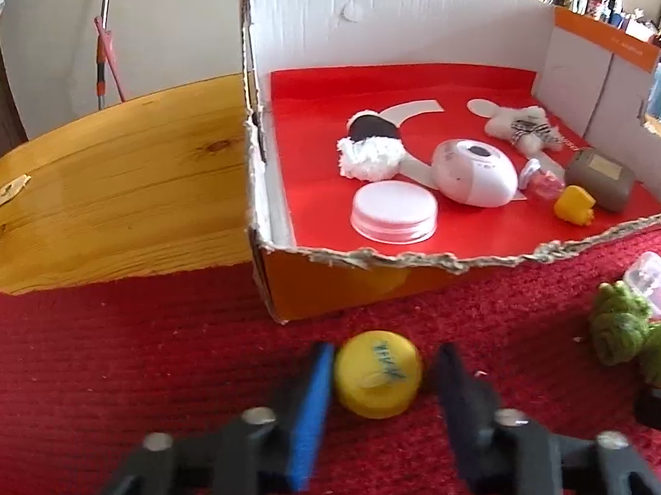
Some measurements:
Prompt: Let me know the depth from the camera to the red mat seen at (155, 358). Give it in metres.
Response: 0.117 metres

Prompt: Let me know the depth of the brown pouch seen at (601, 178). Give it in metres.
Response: 0.188 metres

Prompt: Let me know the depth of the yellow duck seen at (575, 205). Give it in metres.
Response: 0.174 metres

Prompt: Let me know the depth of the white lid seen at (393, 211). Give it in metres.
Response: 0.155 metres

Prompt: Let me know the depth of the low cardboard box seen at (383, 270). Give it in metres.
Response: 0.110 metres

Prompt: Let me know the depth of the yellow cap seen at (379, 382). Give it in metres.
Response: 0.109 metres

